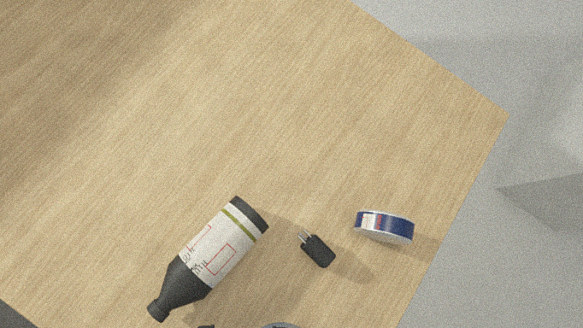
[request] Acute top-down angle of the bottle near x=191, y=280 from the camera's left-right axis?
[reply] about 48°
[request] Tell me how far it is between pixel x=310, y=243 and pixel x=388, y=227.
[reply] about 0.11 m
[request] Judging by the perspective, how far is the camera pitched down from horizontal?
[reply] about 73°
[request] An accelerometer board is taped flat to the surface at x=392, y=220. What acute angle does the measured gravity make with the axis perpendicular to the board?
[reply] about 11°
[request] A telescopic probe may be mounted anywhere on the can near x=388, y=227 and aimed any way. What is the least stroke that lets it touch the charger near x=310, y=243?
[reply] about 0.05 m
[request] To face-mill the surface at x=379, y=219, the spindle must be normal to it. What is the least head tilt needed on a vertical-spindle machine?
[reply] about 36°
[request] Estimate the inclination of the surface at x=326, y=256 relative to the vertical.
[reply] about 90°
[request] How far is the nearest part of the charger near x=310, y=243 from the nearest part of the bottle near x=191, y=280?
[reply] about 0.05 m
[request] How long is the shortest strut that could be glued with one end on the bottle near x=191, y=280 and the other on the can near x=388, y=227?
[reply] about 0.13 m
